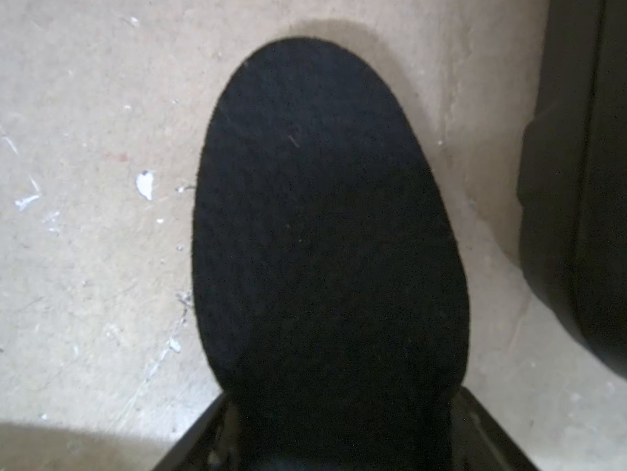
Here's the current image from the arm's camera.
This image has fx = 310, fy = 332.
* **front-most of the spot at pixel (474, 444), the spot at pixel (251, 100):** the spot at pixel (474, 444)
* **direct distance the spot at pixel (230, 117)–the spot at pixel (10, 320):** 9.2 cm
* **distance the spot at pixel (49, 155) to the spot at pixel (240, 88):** 6.3 cm
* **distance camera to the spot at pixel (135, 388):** 10.4 cm
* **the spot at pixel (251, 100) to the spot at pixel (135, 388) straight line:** 9.1 cm
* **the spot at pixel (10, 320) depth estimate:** 10.6 cm
